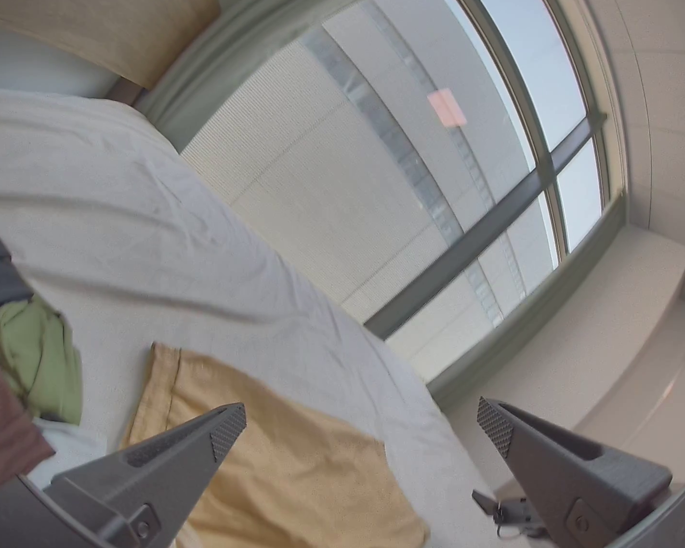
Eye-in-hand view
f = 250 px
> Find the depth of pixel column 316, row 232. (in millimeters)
1172mm
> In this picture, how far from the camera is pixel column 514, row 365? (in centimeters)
176.5cm
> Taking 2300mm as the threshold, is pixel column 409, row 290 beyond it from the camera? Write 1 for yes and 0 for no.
0
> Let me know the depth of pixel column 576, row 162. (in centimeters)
144.3cm
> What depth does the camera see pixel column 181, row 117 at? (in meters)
0.726m
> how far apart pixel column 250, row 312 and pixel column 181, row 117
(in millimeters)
790mm
